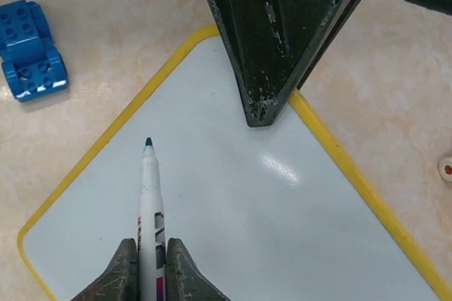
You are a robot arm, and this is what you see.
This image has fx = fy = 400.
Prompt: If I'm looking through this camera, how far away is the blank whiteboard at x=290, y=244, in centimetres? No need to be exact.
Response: approximately 22 centimetres

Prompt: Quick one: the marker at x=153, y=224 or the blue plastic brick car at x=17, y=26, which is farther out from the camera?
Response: the blue plastic brick car

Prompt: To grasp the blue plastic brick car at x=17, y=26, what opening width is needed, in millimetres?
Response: approximately 52 millimetres

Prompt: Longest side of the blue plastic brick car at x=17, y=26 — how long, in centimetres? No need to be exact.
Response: approximately 9 centimetres

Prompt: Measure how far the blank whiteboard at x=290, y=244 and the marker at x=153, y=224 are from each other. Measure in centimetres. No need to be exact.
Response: approximately 11 centimetres

